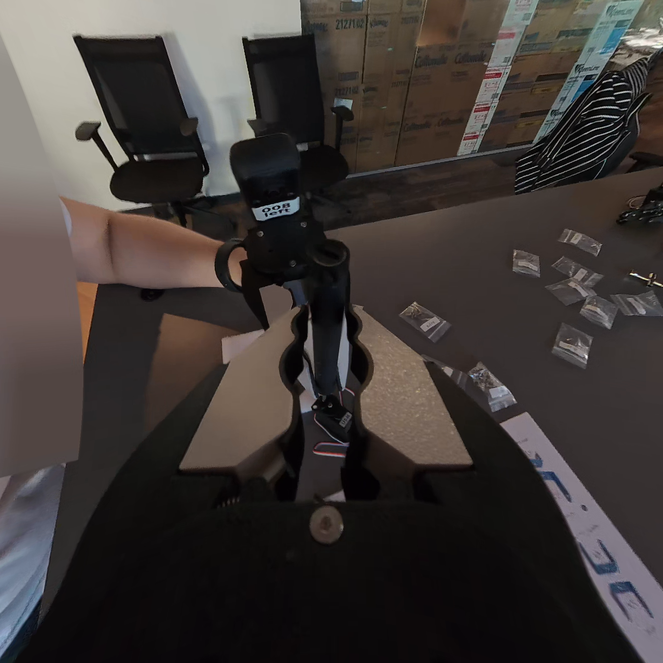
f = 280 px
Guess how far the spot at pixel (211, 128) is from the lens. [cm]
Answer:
194.3cm
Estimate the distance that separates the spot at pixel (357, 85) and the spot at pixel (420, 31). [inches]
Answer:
20.5in
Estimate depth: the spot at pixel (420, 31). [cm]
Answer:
196.4cm
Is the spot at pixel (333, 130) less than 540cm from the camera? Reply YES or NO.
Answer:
YES
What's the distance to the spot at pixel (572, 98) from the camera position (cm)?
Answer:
275.4cm
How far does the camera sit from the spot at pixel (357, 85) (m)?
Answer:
2.099m
